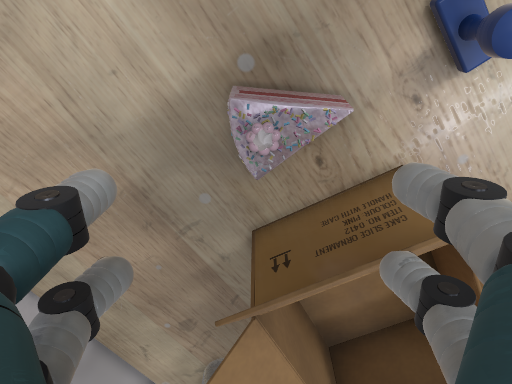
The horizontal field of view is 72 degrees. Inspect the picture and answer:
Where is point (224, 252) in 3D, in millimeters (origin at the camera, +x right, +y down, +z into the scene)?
(-34, 65, 380)

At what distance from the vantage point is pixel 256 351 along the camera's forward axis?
10.43 inches

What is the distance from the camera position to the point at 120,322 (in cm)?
42.9

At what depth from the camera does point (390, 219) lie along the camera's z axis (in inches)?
10.94

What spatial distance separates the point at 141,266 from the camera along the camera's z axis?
1.277 feet

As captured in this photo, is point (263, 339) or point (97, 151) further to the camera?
point (97, 151)

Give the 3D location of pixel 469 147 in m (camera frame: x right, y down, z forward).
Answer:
(0.195, -0.041, 0.324)

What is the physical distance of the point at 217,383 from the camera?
9.46 inches

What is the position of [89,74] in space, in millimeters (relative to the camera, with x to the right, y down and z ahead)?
(-138, -97, 294)

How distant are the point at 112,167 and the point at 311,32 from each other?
0.213m

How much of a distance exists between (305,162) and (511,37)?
173mm

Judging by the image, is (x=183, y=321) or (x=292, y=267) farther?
(x=183, y=321)

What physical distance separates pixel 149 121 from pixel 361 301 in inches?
11.84

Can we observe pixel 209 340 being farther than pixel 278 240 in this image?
Yes

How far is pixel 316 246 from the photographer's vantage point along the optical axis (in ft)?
0.967

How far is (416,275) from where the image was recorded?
0.412 feet

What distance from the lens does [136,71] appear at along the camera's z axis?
0.962 feet

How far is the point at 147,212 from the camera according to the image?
0.357 metres

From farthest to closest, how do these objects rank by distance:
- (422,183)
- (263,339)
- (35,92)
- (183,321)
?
(183,321) > (35,92) > (263,339) > (422,183)

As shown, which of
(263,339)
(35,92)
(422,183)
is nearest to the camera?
(422,183)

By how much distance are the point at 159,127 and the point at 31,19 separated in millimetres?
123

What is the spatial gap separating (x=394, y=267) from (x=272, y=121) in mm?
159

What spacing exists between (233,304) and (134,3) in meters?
0.318
